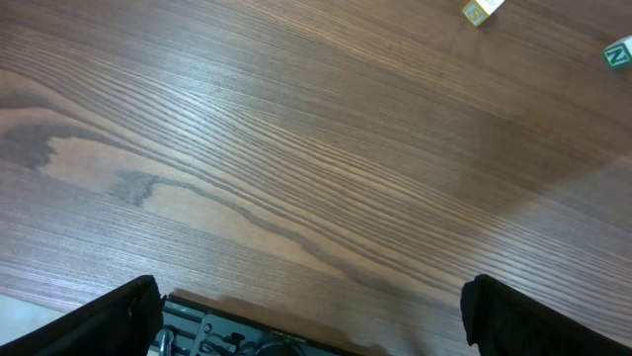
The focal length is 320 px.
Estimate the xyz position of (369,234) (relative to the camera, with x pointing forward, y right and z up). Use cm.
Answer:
(40.8, 6.7, -7.1)

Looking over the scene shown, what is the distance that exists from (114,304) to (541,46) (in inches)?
21.47

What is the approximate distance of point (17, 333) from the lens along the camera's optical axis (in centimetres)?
37.2

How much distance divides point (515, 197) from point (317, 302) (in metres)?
0.296

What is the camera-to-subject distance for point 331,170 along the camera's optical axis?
1.331 feet

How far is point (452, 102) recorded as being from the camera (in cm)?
42.1

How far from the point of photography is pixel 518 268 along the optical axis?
424mm

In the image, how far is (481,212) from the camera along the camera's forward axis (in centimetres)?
42.1

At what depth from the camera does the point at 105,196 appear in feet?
1.258

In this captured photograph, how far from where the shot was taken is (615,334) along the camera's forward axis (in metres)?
0.433

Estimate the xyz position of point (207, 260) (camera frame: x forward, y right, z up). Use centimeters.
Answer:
(39.2, -13.4, -10.0)

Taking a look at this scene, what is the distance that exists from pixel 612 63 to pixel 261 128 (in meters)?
0.486

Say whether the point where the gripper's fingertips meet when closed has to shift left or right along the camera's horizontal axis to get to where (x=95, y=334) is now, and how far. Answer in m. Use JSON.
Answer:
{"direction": "left", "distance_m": 0.047}

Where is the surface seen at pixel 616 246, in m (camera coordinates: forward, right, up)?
(0.436, 0.412, -0.093)

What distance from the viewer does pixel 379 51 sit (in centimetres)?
41.4

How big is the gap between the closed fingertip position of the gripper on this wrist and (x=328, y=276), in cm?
32.1

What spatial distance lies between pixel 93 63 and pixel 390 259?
0.440 m

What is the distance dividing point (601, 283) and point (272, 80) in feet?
1.704

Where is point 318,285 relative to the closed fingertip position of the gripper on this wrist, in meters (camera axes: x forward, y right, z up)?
(0.307, 0.003, -0.099)

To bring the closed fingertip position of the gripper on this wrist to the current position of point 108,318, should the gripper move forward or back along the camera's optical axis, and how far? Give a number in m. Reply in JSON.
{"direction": "back", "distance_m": 0.022}

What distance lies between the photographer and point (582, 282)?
0.431m

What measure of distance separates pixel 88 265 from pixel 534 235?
56.9 centimetres
